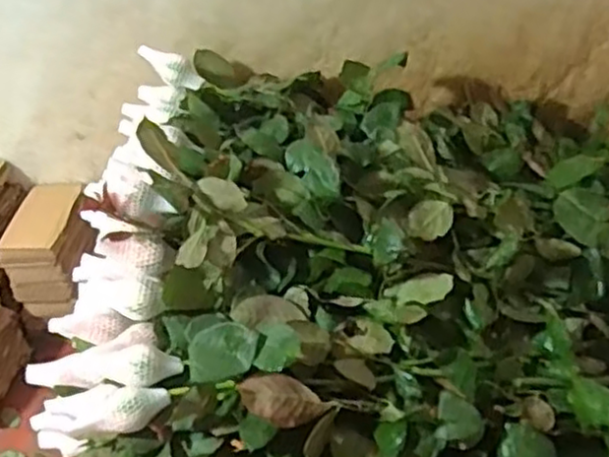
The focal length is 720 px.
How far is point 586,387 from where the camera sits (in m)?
0.531

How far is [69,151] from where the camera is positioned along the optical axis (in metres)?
0.982

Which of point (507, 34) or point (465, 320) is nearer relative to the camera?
point (465, 320)

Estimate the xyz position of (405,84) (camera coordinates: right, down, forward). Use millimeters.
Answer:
(118, -173, 866)

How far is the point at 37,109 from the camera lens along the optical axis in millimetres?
928

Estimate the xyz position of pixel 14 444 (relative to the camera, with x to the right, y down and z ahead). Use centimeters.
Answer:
(-35.7, 26.5, 86.7)

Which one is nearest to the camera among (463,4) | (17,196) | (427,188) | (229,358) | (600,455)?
(229,358)

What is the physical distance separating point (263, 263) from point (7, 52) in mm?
507

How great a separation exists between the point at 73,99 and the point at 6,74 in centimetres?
9.7

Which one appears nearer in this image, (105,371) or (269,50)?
(105,371)

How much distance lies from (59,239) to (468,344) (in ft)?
1.818

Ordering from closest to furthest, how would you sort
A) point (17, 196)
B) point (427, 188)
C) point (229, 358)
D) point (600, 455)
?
1. point (229, 358)
2. point (600, 455)
3. point (427, 188)
4. point (17, 196)

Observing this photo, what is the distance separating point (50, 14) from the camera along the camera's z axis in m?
0.843

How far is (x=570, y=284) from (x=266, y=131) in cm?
30.4

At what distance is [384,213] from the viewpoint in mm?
641

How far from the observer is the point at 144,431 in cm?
55.8

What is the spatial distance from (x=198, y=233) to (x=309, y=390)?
0.153 meters

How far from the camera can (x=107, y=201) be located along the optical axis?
0.591 meters

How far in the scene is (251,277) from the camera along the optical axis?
61.1cm

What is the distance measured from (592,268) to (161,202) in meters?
0.371

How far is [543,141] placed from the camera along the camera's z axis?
31.71 inches

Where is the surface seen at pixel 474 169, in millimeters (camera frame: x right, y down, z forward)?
(162, -58, 719)

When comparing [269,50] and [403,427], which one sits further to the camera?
[269,50]
